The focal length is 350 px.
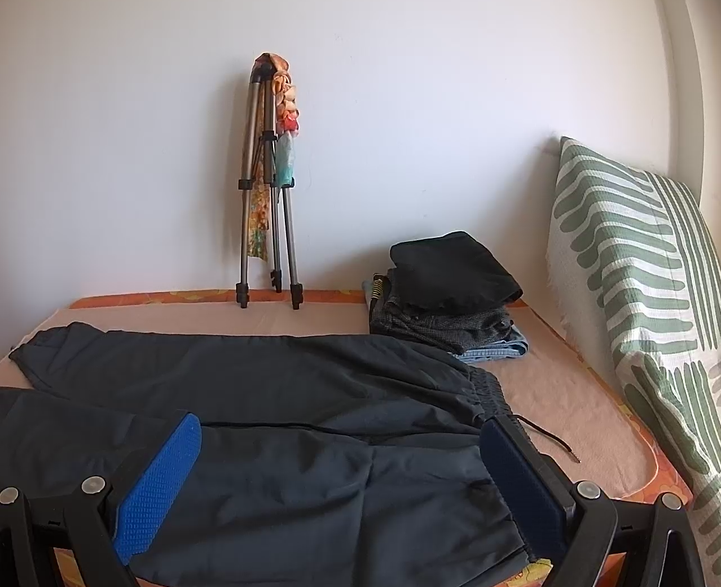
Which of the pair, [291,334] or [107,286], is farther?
[107,286]

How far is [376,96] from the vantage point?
629mm

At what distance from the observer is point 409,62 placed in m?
0.602

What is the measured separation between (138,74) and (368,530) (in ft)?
2.940

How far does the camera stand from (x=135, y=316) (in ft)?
2.065

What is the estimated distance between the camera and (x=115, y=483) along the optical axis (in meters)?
0.059

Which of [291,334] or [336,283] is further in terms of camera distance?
[336,283]

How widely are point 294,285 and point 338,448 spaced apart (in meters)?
0.413

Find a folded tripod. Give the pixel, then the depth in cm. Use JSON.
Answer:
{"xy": [268, 160], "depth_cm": 57.9}

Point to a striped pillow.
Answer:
(644, 288)

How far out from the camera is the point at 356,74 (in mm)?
605

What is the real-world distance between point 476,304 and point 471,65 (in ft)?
1.737

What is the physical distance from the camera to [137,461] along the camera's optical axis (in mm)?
69

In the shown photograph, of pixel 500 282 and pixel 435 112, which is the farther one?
pixel 435 112

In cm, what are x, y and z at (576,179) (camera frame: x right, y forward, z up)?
(46.8, 61.8, 24.8)

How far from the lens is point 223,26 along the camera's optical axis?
524 mm

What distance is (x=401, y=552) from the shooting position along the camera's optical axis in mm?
229

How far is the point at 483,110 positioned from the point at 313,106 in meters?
0.363

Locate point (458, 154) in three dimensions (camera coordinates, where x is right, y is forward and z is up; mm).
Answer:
(215, 692, 300)
